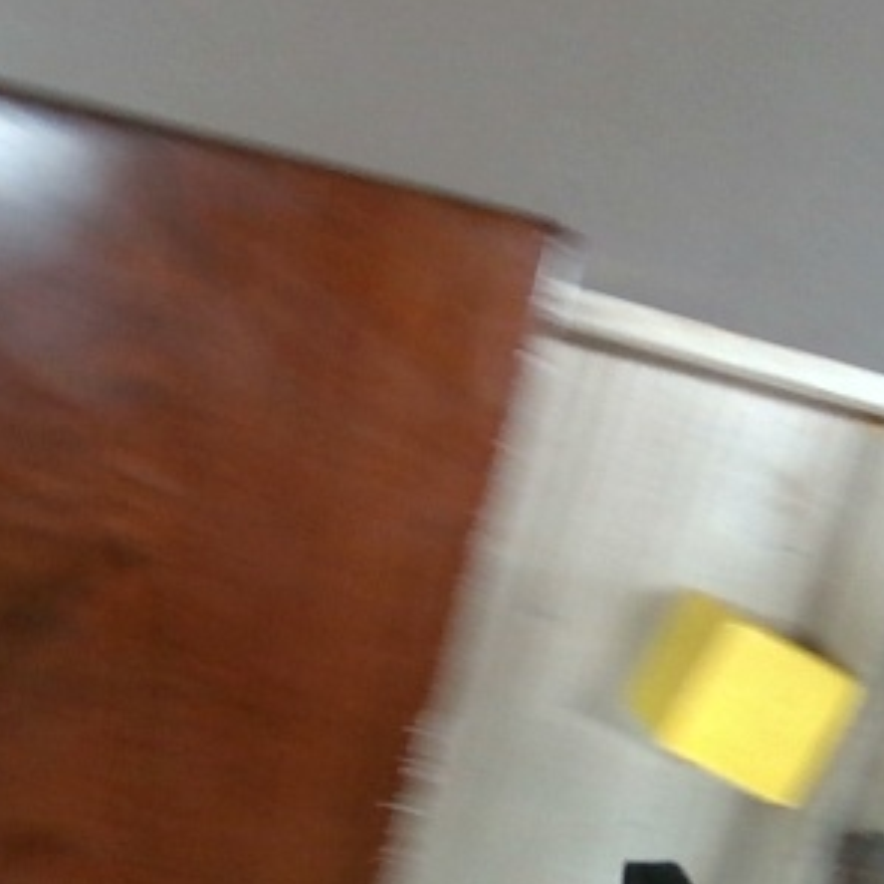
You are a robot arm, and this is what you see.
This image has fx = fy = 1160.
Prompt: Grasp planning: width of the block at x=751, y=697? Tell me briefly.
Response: 7.5 cm or so.

